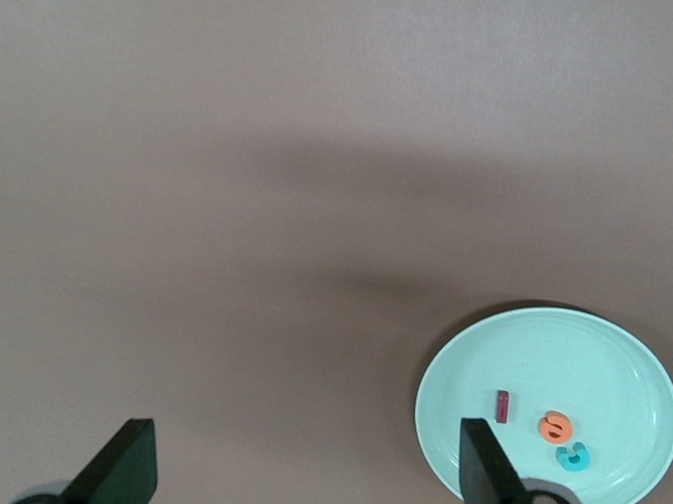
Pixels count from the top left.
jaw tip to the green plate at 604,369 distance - 325mm
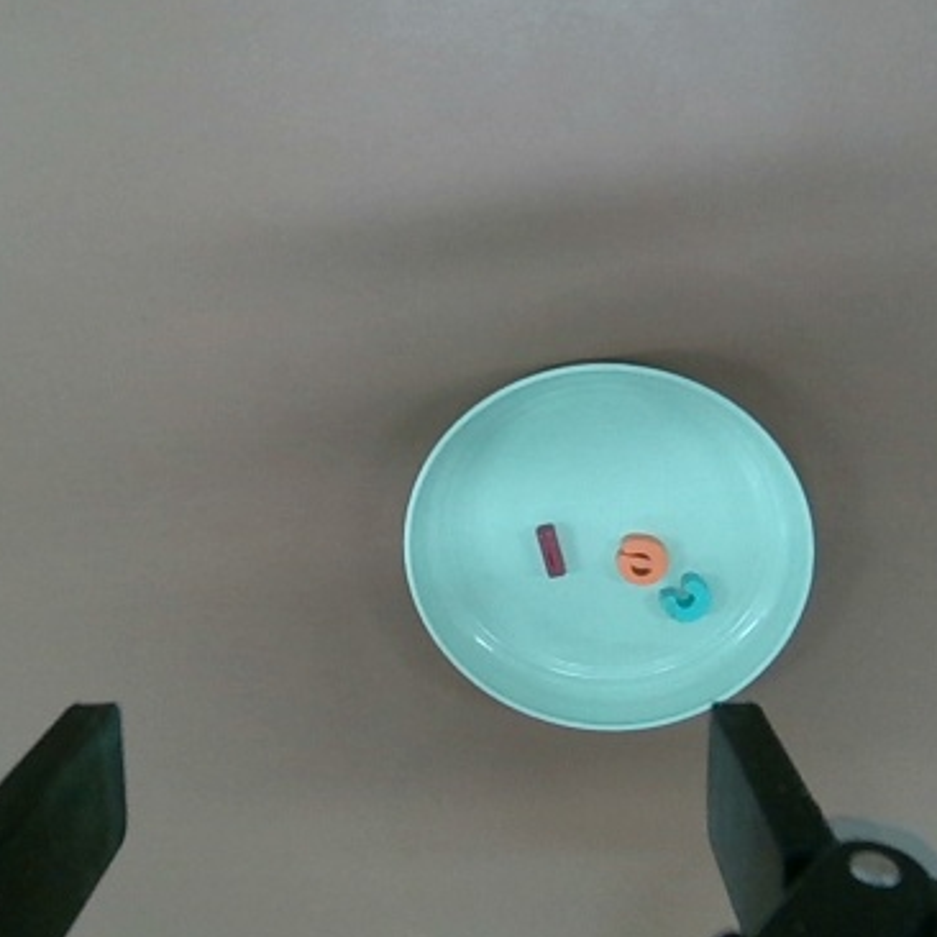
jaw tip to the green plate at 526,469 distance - 333mm
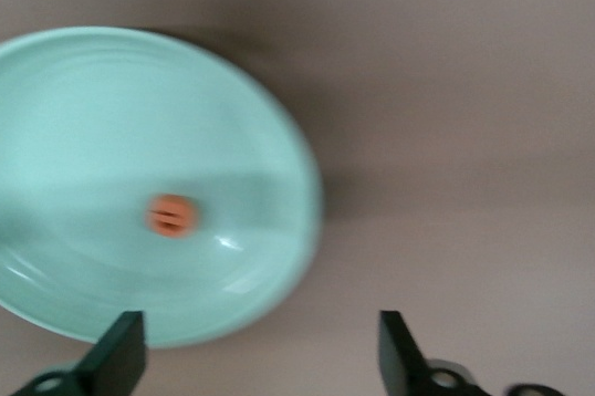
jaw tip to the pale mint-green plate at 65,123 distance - 144mm
